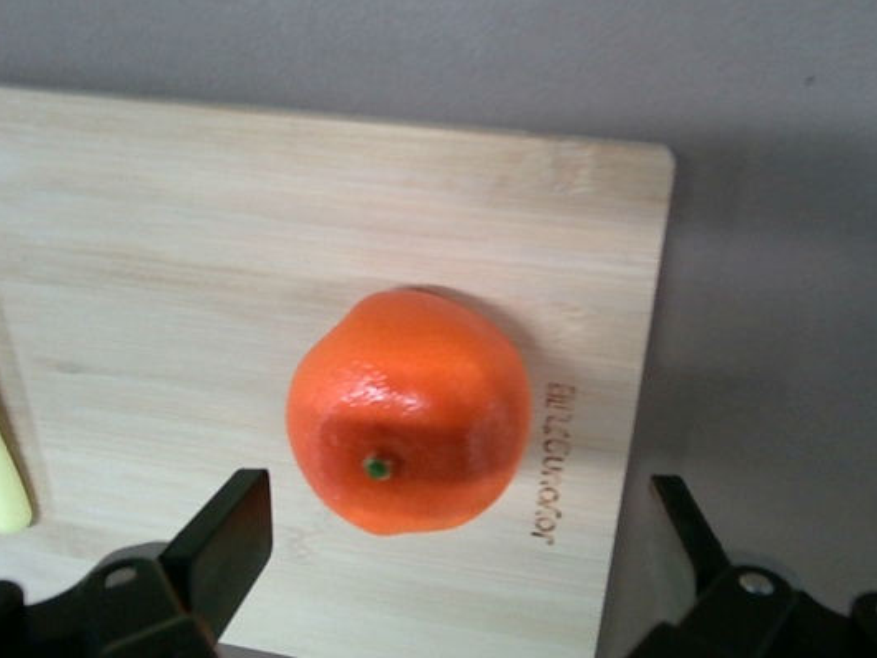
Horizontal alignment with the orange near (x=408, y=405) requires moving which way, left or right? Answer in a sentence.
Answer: With the gripper as reference, the orange near (x=408, y=405) sits to the left.
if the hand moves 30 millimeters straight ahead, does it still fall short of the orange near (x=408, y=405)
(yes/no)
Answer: No
